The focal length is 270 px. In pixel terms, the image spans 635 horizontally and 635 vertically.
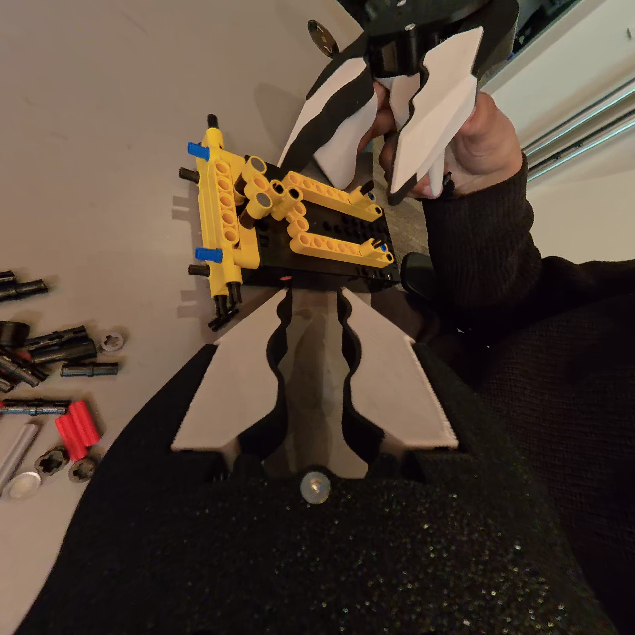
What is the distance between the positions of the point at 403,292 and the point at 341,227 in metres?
0.253

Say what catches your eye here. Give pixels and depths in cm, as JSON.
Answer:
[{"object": "dark sleeve", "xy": [481, 240], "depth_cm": 26.8}, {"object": "black block", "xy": [343, 227], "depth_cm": 16.0}, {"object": "grey tube", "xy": [20, 446], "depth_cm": 8.4}]

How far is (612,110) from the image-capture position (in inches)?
74.44

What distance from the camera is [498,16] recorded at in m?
0.129

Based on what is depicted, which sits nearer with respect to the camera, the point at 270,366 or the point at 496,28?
the point at 270,366

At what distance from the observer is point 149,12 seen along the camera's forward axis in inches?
5.81

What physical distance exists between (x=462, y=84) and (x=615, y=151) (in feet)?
9.418

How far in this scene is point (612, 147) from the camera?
1881 millimetres

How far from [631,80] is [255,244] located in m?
3.125

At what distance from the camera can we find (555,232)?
201.2cm

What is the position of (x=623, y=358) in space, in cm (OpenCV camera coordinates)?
(25.2, 3.4, 21.9)

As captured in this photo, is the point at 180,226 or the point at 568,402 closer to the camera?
the point at 180,226

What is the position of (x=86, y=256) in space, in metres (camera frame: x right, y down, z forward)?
(-0.093, -0.024, 0.108)

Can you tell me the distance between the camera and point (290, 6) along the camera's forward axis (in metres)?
0.222

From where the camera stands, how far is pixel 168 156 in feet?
0.445

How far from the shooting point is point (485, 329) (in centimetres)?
34.4

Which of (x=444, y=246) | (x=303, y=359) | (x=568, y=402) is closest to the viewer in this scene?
(x=303, y=359)

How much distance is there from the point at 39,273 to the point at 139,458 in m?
0.087
